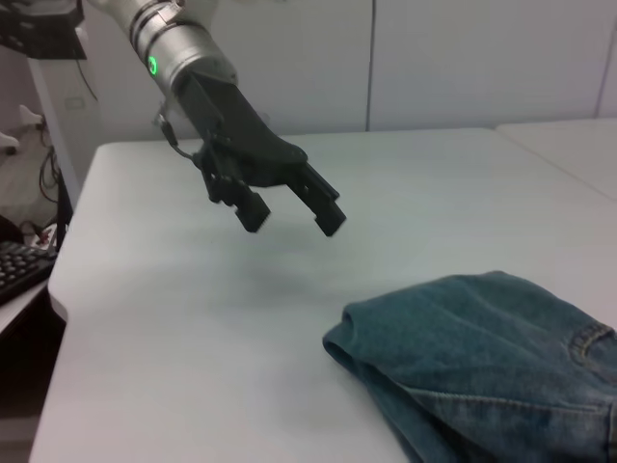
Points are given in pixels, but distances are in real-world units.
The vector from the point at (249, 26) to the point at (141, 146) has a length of 226mm.
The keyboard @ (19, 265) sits 889mm from the camera.
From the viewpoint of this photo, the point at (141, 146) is 837mm away.
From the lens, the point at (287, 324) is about 445mm away.
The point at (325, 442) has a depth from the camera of 341mm.
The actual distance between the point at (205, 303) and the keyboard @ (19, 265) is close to 548mm.
